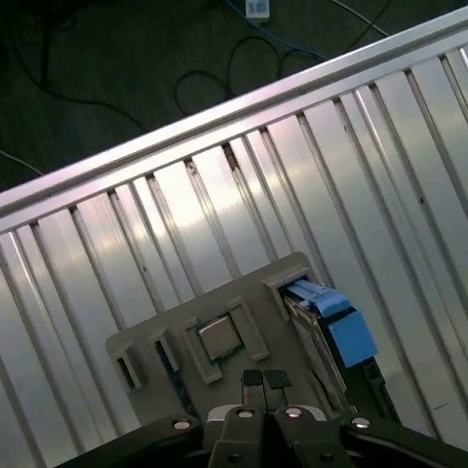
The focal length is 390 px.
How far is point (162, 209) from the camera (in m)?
0.382
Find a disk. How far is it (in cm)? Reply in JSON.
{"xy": [342, 328], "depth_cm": 21.6}
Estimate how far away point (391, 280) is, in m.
0.381
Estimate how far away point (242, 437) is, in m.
0.098
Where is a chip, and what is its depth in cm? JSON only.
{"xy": [220, 338], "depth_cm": 35.5}
